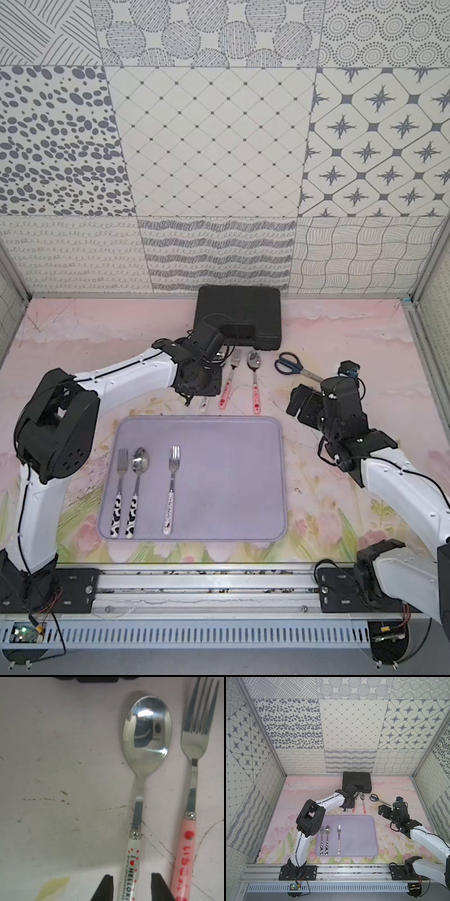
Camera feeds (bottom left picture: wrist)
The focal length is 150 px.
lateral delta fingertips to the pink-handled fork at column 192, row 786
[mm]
right: 48 millimetres
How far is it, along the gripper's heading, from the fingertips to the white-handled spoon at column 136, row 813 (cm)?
~3.7 centimetres
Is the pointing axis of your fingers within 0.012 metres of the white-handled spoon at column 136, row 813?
no
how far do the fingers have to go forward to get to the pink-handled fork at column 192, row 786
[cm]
~4.8 centimetres
